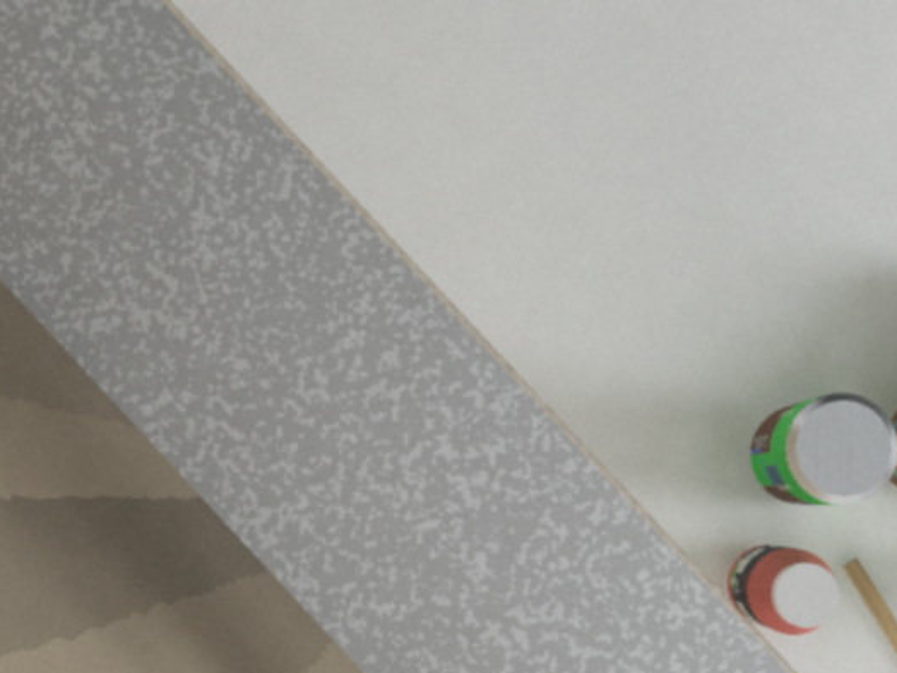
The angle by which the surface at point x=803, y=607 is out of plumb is 90 degrees.
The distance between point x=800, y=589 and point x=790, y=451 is 7 cm.
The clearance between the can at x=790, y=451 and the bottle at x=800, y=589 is 2 cm.
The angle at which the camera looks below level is 85 degrees.
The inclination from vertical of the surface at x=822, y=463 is 90 degrees.
